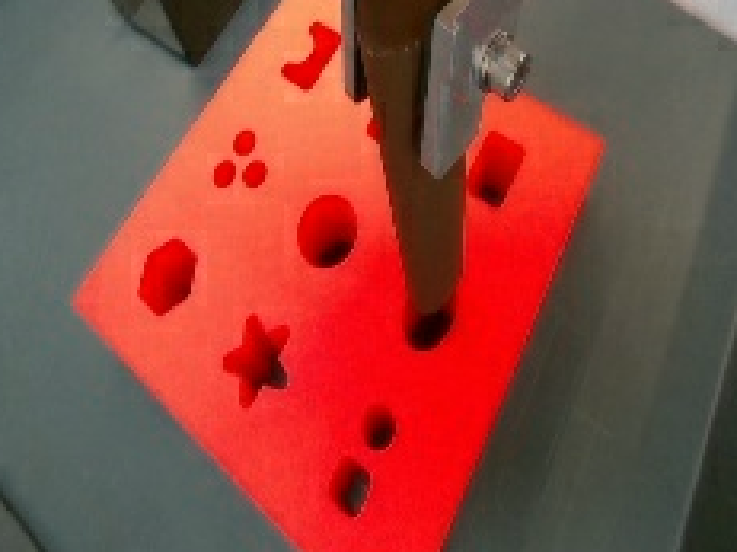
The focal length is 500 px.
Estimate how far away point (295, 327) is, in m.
0.271
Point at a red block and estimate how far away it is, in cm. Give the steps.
Position in the image: (272, 323)
Endpoints: (151, 189), (504, 386)
Apparent span = √((504 − 151)² + (386 − 189)²) = 404 px
Real span ≈ 22.7 cm
Distance from the camera = focal length × real span ÷ apparent span = 500 × 22.7 ÷ 404 = 28.1 cm
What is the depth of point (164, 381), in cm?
26.7
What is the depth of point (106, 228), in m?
0.365
